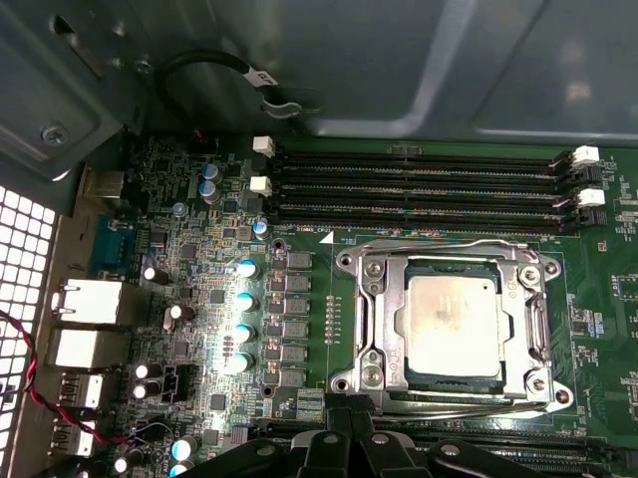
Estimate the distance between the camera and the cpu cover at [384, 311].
17.3 cm.
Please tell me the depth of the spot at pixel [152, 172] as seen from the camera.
About 19.9 cm from the camera.
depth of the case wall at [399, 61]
Maybe 15.1 cm.
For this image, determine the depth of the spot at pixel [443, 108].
About 17.4 cm from the camera.
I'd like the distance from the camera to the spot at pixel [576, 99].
16.3 cm from the camera.
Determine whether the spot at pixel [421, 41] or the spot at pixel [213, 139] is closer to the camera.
the spot at pixel [421, 41]
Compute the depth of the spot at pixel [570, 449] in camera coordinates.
Approximately 15.9 cm.
